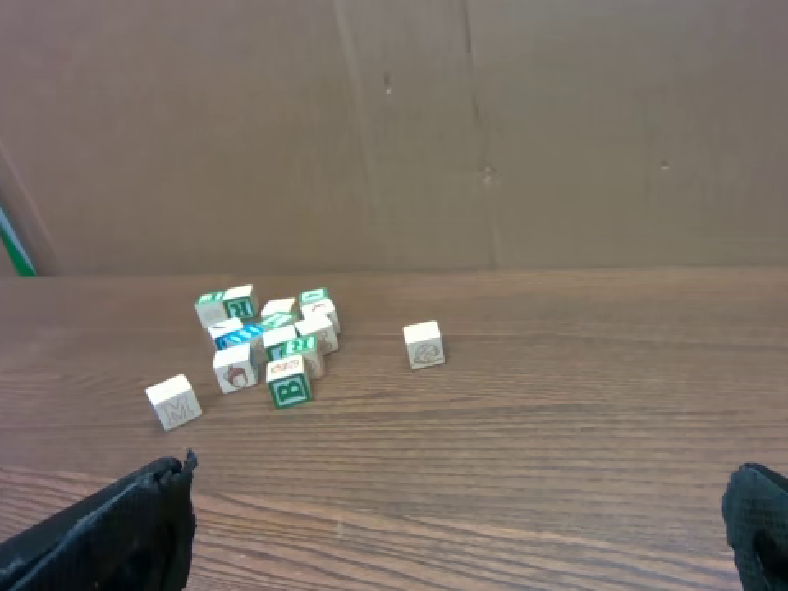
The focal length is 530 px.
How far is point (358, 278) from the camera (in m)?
0.683
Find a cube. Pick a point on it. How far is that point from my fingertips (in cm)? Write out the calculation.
Where the fingertips would meet: pixel (470, 489), depth ≈ 9.5 cm
Cube: pixel (171, 394), depth ≈ 43.2 cm
Ahead = object depth − fingertip depth = 43.2 − 9.5 = 33.7 cm
Right of the fingertips ≈ -24.4 cm
Down from the fingertips ≈ 4.8 cm
Distance = √(ahead² + right² + down²) = √(33.7² + (-24.4)² + 4.8²) = 41.9 cm
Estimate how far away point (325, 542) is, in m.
0.315
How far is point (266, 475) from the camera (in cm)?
37.4
